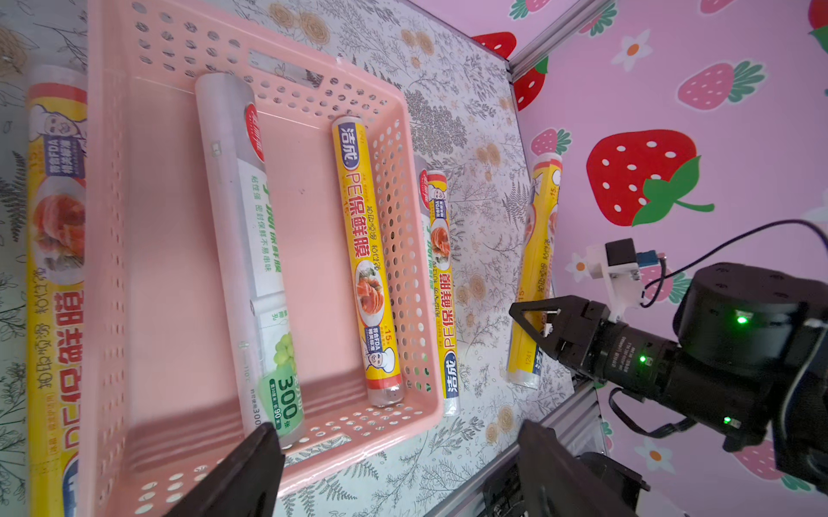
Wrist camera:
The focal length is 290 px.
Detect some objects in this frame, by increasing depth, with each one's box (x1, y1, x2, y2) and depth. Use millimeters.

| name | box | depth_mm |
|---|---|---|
| pink plastic basket | [78, 0, 442, 516] | 227 |
| white plastic wrap roll | [196, 73, 304, 445] | 237 |

